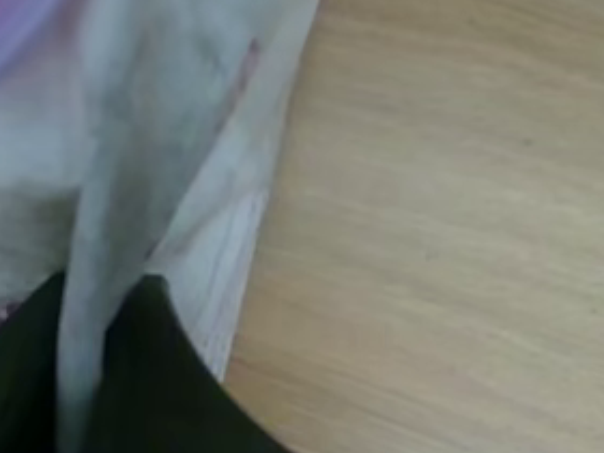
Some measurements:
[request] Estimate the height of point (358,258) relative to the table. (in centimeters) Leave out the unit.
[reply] 0.0
